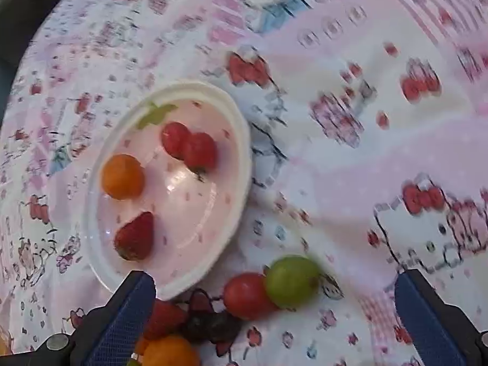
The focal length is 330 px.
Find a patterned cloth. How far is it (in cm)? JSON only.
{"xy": [460, 50], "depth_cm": 18.0}
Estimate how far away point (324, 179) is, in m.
0.205
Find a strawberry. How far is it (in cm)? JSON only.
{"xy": [133, 239], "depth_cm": 25.2}
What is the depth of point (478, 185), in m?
0.153
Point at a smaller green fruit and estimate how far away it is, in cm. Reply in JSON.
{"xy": [292, 280], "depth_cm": 18.3}
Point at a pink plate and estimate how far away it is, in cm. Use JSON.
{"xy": [197, 213], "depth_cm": 26.3}
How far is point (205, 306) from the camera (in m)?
0.228
